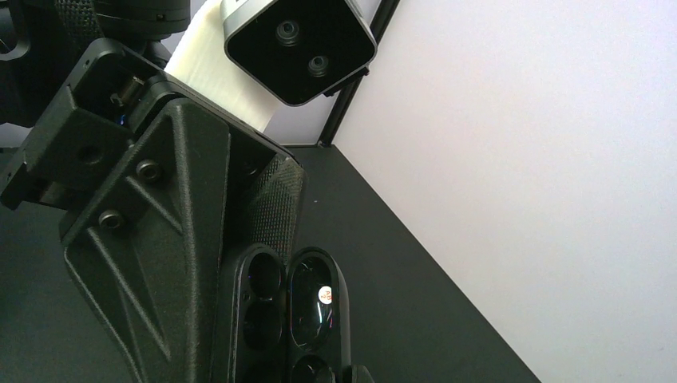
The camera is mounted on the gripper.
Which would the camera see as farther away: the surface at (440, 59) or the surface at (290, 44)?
The more distant is the surface at (440, 59).
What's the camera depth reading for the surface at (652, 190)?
Estimated at 50.1 centimeters.
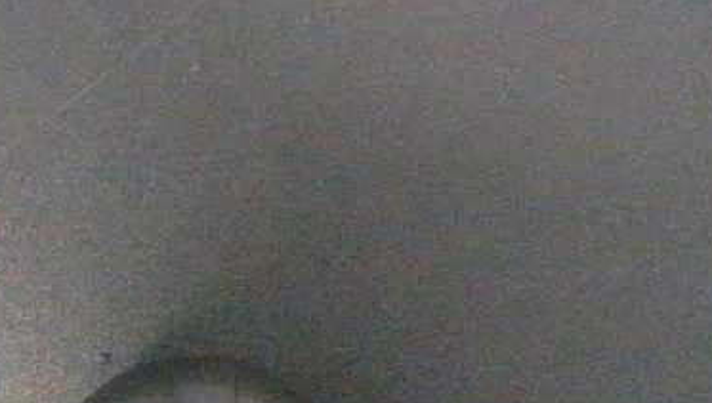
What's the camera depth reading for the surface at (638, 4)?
Estimated at 12.4 centimeters.
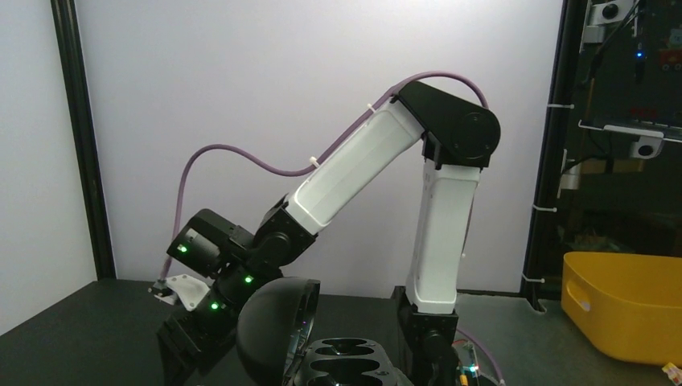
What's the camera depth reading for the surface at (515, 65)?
Estimated at 69.1 centimeters.
